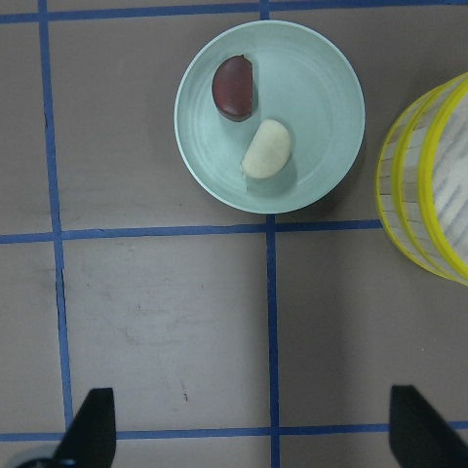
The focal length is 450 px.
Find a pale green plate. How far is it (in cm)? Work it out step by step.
Position in the image: (307, 88)
Opposite edges: (269, 20), (269, 213)
Size in pixels = 213 - 20 = 193 px
Real size ≈ 19.7 cm
Distance from the camera = focal length * real size / size in pixels = 450 * 19.7 / 193 = 45.9 cm
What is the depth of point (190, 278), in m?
0.51
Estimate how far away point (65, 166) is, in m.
0.50
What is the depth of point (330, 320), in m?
0.51
